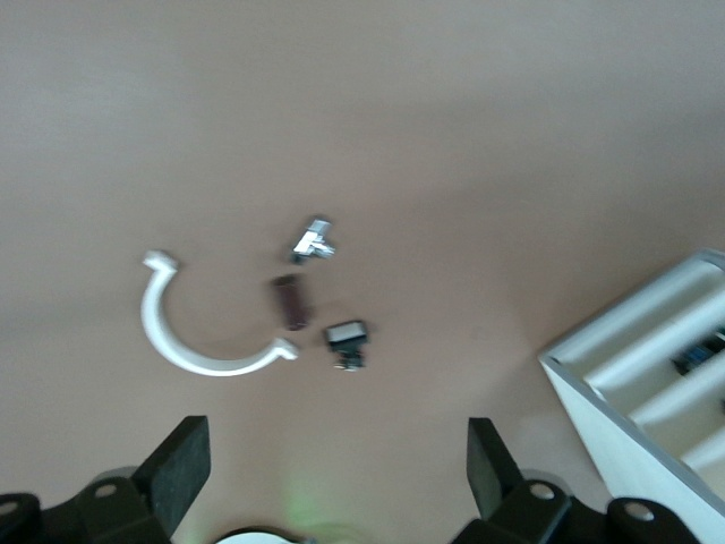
[request] My fingers vs the white curved clip at (164,266): how far apart, left to right? No need to be exact. Use a full sentence.
[reply] Relative to the jaws, the side-to-side position of the white curved clip at (164,266) is 207 millimeters left.
[request] If the hand keeps moving straight where it points, how far until the fingertips are level with the white curved clip at (164,266)? No need to be exact. Use a full sentence.
[reply] The remaining forward travel before the fingers are even with the white curved clip at (164,266) is 311 millimeters.
